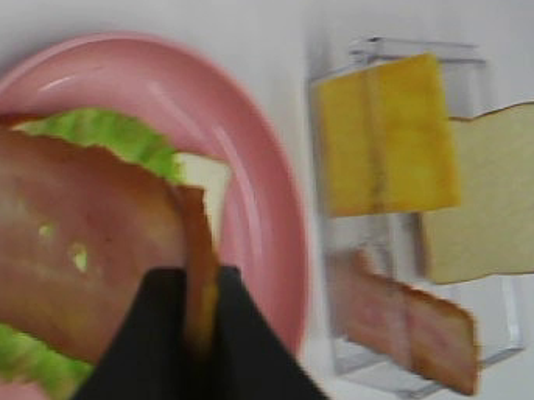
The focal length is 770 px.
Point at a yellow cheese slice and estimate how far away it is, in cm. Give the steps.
Position in the image: (389, 161)
Endpoints: (373, 68), (395, 211)
Apparent span = sqrt((395 - 373)^2 + (211 - 68)^2) = 145 px
Real span: about 7.9 cm
Depth = focal length * real span / apparent span = 770 * 7.9 / 145 = 42.0 cm
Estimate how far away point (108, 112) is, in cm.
32.8
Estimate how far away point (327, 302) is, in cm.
45.1
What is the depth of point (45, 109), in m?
0.335
